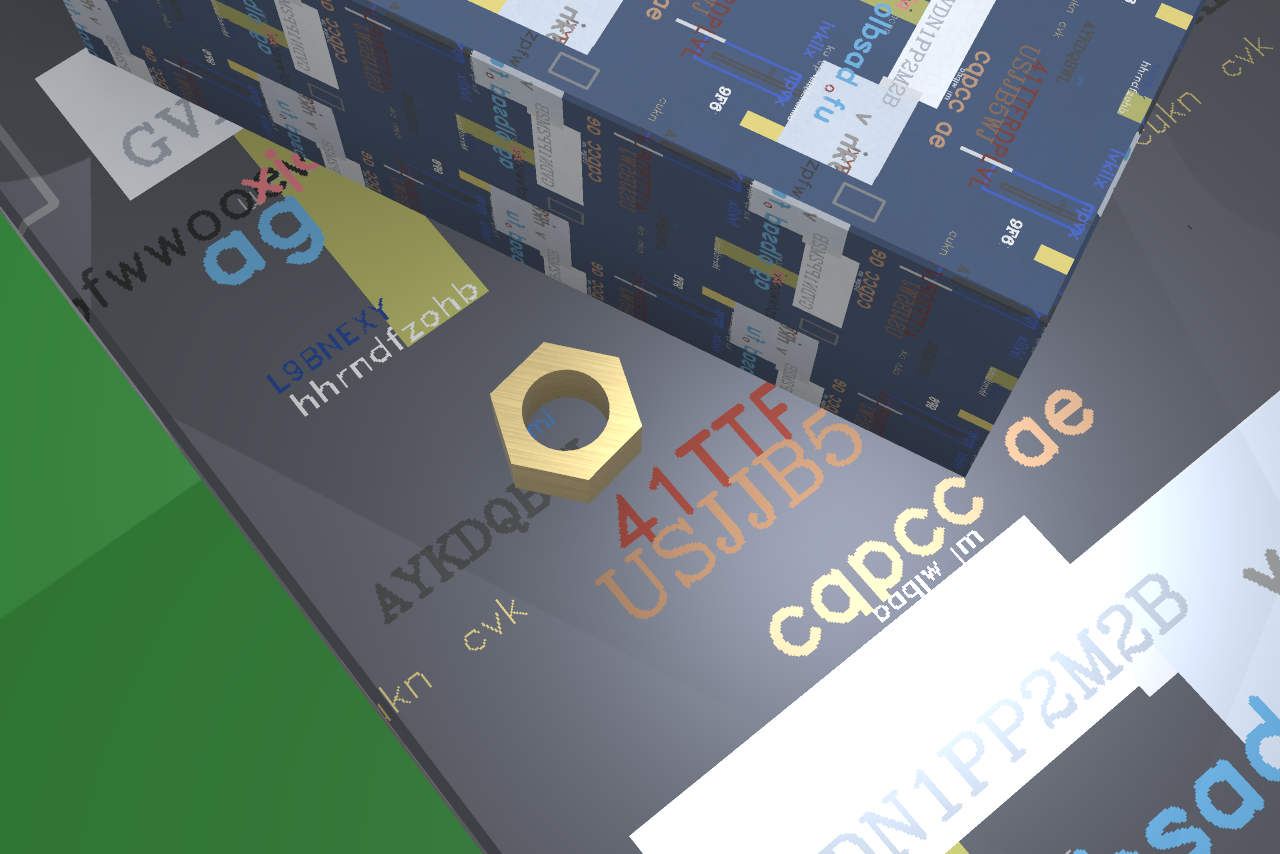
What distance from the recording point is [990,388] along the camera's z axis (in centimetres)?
29.7

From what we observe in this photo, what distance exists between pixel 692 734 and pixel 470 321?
0.310ft

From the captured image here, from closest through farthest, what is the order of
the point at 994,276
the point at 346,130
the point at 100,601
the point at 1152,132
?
the point at 994,276
the point at 346,130
the point at 1152,132
the point at 100,601

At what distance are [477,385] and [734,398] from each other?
2.01 inches

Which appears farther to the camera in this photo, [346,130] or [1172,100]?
[1172,100]

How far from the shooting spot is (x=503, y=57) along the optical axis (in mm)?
285

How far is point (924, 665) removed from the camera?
0.32m

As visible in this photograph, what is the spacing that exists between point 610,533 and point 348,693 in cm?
76.8

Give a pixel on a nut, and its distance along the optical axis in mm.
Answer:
(562, 381), 332 mm

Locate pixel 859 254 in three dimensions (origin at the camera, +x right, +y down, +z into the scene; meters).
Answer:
(0.036, -0.028, 0.279)

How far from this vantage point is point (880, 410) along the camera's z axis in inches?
12.85

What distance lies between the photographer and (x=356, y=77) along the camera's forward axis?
12.37 inches

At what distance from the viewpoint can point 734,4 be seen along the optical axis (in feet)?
0.95

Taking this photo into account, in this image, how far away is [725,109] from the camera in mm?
282

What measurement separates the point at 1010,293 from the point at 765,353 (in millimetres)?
69

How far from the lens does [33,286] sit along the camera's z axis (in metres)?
1.17

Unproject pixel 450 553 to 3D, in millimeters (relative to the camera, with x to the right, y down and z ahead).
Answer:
(-36, 24, 328)

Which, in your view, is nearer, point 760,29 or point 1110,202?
point 760,29
